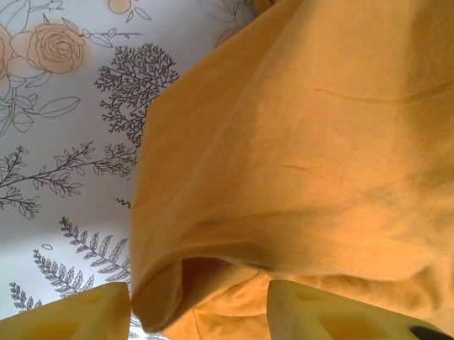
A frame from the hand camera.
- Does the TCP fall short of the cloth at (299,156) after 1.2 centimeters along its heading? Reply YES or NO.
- YES.
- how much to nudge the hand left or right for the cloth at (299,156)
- 3.2 centimeters right.
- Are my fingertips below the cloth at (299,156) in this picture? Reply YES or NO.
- YES.
